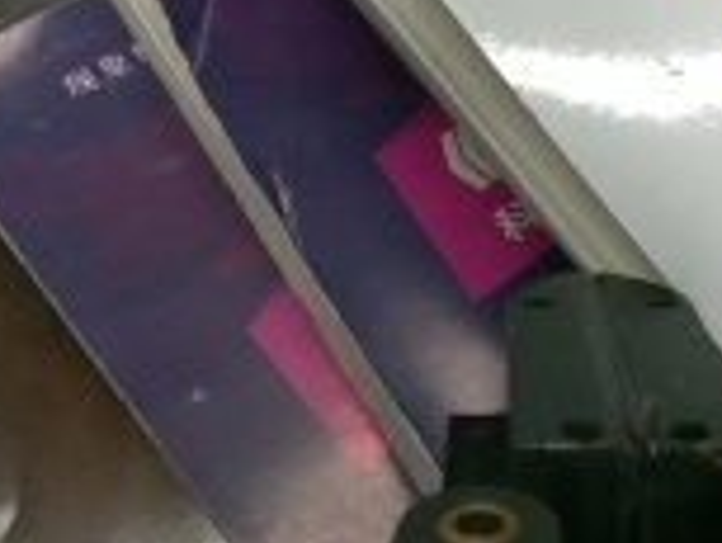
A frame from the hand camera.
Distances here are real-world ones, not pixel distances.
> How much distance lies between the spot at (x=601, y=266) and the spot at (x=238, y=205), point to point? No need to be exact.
~6 centimetres
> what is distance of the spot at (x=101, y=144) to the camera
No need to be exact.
~14 centimetres
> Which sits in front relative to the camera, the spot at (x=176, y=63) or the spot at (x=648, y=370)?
The spot at (x=648, y=370)
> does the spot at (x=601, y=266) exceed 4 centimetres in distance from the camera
Yes
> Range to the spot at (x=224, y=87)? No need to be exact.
~13 centimetres
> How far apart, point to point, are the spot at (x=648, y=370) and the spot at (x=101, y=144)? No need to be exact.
~9 centimetres
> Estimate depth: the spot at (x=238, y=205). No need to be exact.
~14 centimetres
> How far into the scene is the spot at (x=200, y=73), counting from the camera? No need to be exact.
~14 centimetres
